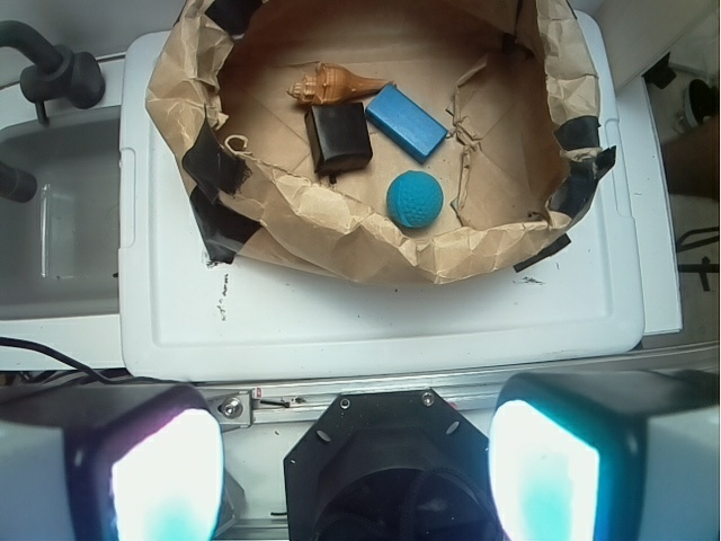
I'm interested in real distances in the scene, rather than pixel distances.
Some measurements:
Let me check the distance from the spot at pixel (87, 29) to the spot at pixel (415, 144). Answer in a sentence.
The distance is about 29.2cm.
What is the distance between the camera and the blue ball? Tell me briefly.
Estimated at 26.6cm.
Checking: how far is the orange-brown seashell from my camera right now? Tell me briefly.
Depth: 27.6cm.
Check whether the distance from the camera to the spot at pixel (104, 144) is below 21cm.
no
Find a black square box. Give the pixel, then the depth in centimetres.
(339, 138), 27.3cm
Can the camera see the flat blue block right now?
yes
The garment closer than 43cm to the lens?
This photo doesn't show any garment.
